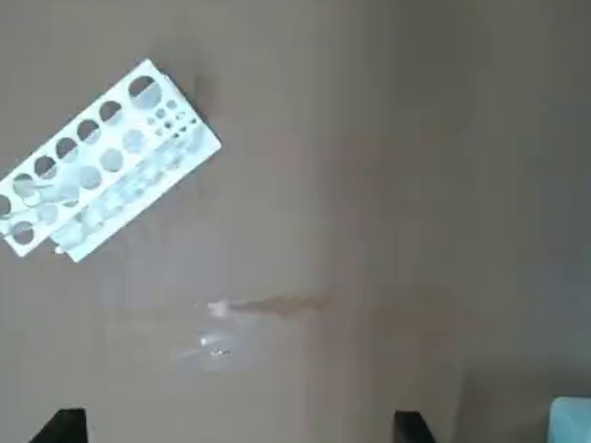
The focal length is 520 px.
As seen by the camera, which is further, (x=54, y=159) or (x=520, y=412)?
(x=520, y=412)

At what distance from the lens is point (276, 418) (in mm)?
637

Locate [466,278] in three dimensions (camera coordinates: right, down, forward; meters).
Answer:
(0.202, 0.067, 0.624)

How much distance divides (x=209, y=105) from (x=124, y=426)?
0.404m

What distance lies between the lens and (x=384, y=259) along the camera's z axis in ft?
2.024

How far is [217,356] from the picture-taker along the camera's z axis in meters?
0.623

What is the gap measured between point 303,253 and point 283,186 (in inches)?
3.22

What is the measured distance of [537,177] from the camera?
0.612 m

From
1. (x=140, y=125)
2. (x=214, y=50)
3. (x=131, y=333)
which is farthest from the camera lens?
(x=131, y=333)

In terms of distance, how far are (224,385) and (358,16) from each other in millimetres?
453

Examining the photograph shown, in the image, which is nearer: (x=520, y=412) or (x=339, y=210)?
(x=339, y=210)

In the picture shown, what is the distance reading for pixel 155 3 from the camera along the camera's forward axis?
56.8cm

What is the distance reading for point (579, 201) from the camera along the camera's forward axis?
617 millimetres

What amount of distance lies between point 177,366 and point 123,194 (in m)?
0.217

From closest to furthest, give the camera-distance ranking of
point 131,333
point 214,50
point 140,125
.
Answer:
point 140,125 → point 214,50 → point 131,333

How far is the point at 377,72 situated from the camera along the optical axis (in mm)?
588

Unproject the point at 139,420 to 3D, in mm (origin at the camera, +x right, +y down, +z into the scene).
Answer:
(-195, 249, 629)

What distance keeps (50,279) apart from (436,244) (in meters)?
0.457

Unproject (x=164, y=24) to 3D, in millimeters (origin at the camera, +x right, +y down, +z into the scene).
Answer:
(-142, -213, 571)

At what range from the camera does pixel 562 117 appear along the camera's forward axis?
1.981 ft

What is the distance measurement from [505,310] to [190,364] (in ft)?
1.264

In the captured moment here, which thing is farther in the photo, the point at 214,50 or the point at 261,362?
the point at 261,362

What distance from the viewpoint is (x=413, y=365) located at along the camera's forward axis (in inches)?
25.04
